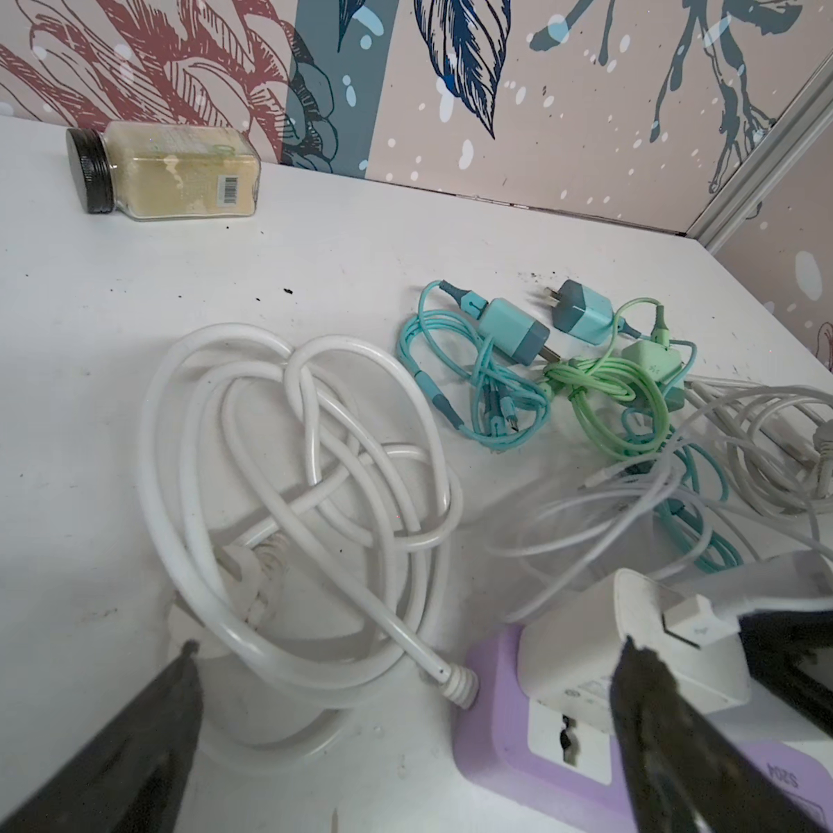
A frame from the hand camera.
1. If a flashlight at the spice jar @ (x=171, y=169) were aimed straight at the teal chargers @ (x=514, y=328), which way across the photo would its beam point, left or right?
Right.
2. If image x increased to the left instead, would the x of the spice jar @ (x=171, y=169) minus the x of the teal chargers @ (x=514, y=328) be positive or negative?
Positive.
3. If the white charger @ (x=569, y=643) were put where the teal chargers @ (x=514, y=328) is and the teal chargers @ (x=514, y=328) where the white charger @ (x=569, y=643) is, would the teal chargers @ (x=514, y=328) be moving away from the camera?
No.
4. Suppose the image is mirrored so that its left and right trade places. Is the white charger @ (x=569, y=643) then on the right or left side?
Left.
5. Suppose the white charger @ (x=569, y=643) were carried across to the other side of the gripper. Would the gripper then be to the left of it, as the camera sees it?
No.
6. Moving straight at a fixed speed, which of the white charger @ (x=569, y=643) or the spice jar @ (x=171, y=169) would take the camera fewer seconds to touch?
The white charger.
